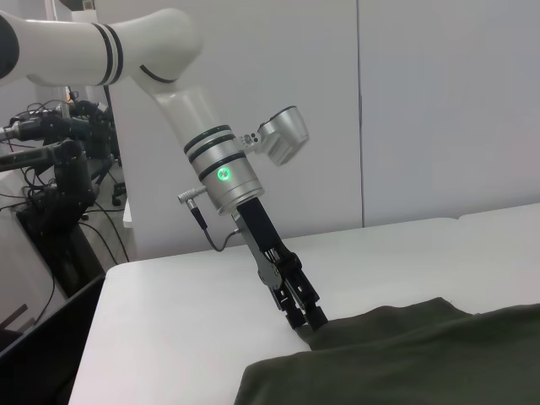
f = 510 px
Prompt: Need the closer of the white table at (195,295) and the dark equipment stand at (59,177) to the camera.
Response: the white table

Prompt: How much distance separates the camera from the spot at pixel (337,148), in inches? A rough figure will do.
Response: 34 in

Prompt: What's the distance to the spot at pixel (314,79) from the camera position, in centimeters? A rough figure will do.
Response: 82 cm

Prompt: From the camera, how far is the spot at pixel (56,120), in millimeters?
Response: 1507 mm

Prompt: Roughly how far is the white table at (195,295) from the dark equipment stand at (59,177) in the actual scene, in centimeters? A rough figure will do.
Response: 99 cm

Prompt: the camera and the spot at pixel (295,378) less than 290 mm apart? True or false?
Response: false

